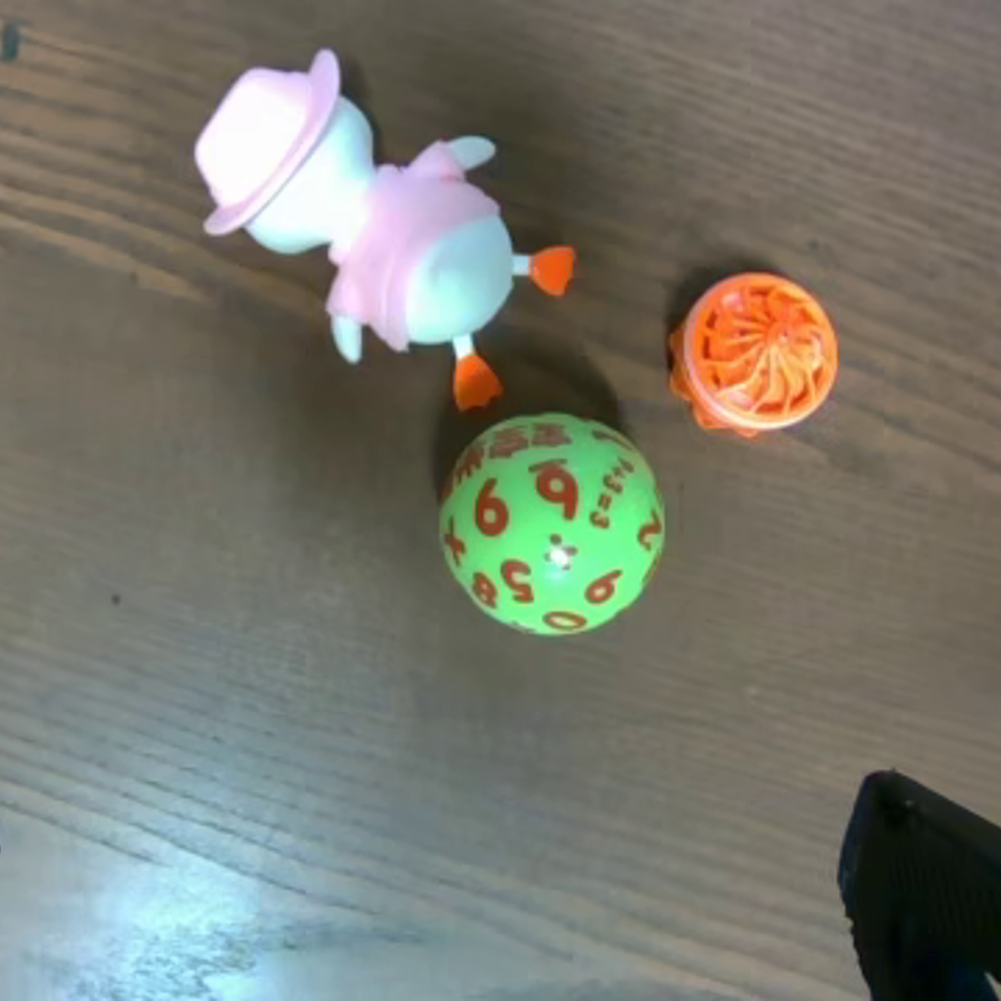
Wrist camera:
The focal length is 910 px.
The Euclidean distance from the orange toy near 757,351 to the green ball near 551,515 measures 0.107 meters.
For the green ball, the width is 0.063 meters.
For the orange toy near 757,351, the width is 0.053 meters.
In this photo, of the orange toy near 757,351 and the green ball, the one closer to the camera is the green ball.
